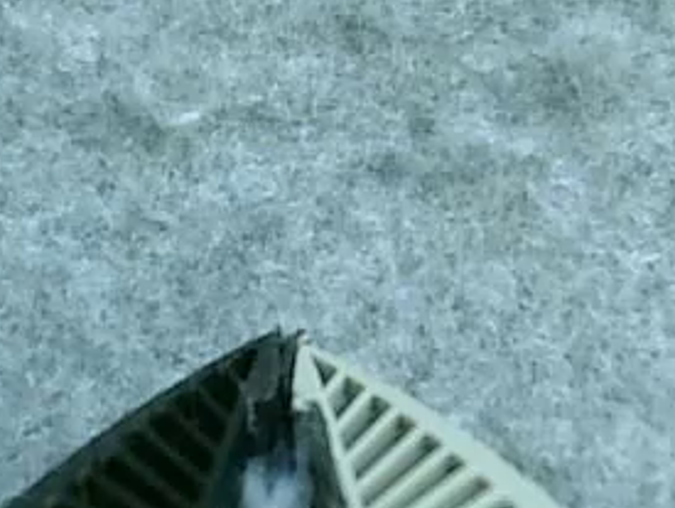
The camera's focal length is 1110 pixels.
1. Work out how far the spot at column 263, row 307 is from the camera's viewpoint. Answer in a sentence.
The camera is 145 millimetres from the spot at column 263, row 307.
2. the depth at the spot at column 595, row 256? Answer in a sentence.
Its depth is about 145 millimetres.
3. Let me know the depth of the spot at column 651, row 330. Tell me briefly.
Somewhere near 145 millimetres.
4. Depth-wise, the spot at column 96, row 474 or the spot at column 624, row 442: which comes first? Answer in a sentence.
The spot at column 96, row 474 is the nearer one.
5. I want to know how far the spot at column 133, row 126 is from the camera. Tell me briefly.
About 145 millimetres.
6. depth of the spot at column 651, row 320
Tell me briefly.
Somewhere near 145 millimetres.
